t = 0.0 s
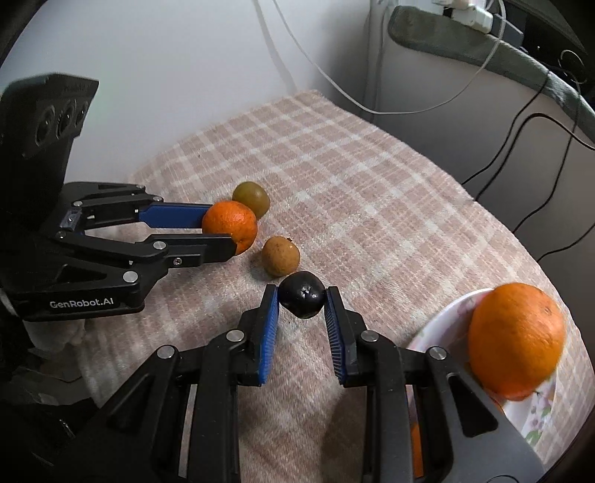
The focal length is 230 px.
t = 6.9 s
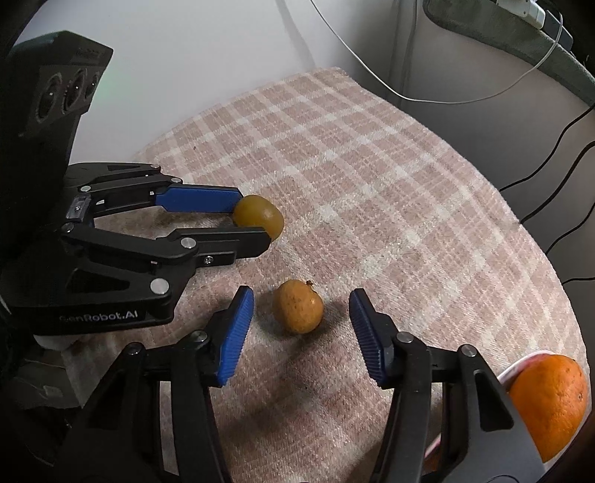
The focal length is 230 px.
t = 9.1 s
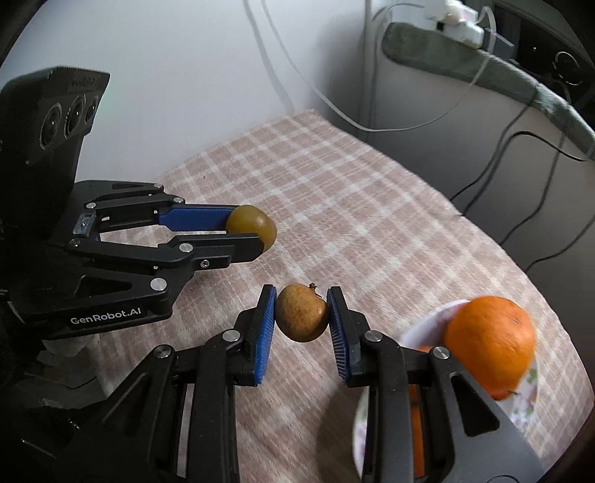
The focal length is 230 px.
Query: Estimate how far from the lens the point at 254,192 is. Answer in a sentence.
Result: The camera is 262 mm from the point at 254,192.
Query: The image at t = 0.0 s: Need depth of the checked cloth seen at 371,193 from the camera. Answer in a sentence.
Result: I'd say 210 mm.
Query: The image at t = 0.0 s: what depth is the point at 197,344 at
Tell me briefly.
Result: Maybe 137 mm.
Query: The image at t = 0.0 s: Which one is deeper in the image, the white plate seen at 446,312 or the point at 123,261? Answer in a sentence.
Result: The white plate seen at 446,312, it's more distant.
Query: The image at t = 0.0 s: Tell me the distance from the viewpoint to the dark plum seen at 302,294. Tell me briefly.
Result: 110 mm or so.
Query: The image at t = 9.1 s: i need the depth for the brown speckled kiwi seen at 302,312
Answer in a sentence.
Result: Its depth is about 101 mm.
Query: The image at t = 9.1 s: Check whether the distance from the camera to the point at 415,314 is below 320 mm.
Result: Yes
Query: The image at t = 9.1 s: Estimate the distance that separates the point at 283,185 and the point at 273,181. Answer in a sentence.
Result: My estimate is 15 mm.
